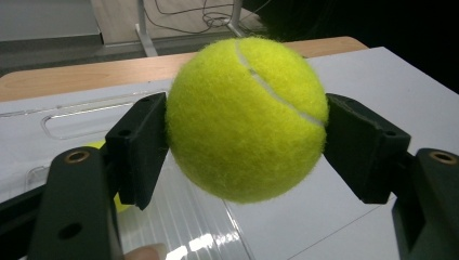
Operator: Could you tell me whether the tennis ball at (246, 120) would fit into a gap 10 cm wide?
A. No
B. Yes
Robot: B
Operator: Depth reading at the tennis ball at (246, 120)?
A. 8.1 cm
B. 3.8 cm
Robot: A
